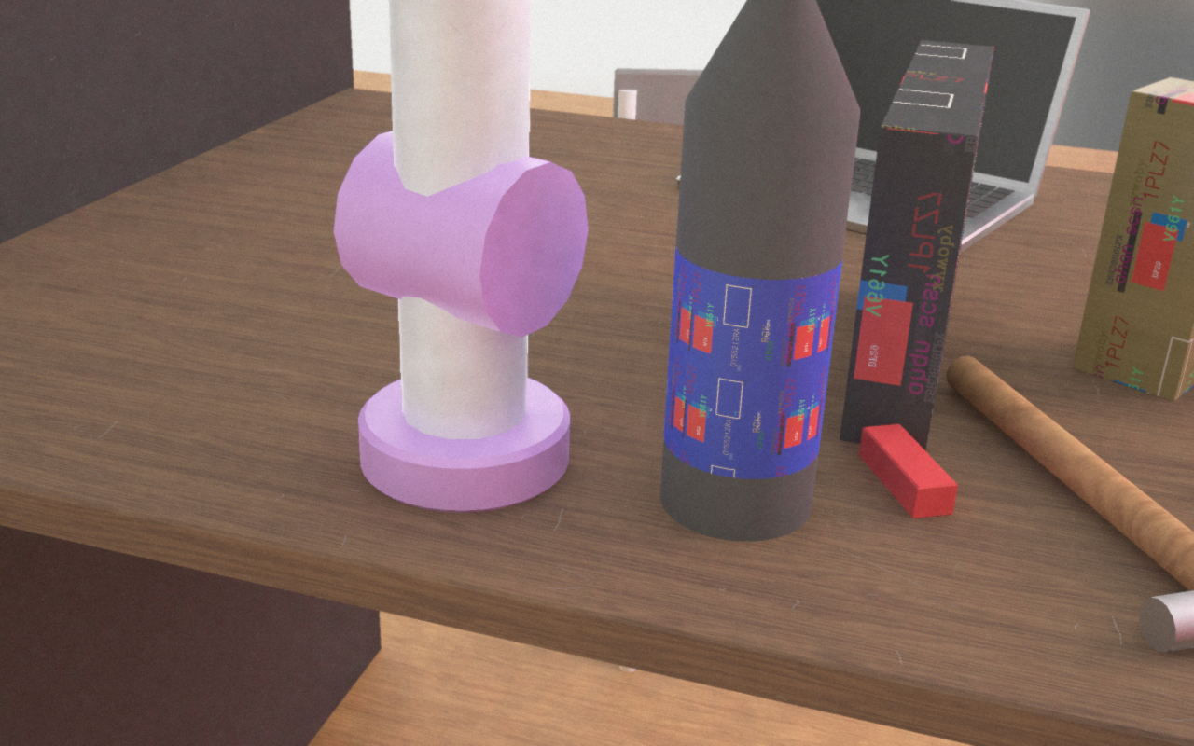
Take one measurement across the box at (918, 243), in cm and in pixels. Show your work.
Real size ≈ 5.4 cm
Opposite edges: (866, 235), (960, 250)
Apparent size = √((960 − 866)² + (250 − 235)²) = 95 px
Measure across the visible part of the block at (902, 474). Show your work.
Real size ≈ 3.1 cm
Opposite edges: (888, 488), (927, 453)
Apparent size = √((927 − 888)² + (488 − 453)²) = 52 px
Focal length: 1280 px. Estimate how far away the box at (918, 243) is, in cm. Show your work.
Distance from the camera = focal length × real size / apparent size = 1280 × 5.4 / 95 = 72.8 cm
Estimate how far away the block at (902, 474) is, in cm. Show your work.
Distance from the camera = focal length × real size / apparent size = 1280 × 3.1 / 52 = 76.3 cm
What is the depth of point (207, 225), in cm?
114.6
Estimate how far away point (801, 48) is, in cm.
61.0
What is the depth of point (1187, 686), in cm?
60.6
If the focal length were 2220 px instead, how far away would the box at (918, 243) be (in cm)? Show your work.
Distance from the camera = focal length × real size / apparent size = 2220 × 5.4 / 95 = 126.2 cm
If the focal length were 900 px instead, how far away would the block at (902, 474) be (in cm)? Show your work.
Distance from the camera = focal length × real size / apparent size = 900 × 3.1 / 52 = 53.7 cm
